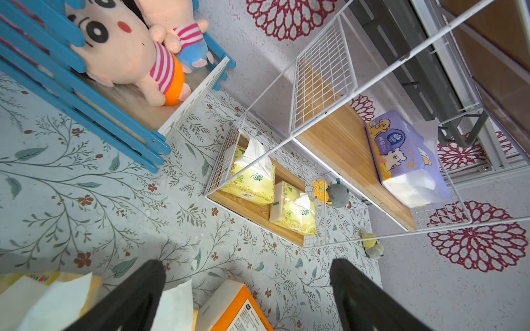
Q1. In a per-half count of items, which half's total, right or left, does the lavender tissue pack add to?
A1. right

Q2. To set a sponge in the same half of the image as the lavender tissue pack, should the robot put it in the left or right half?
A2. right

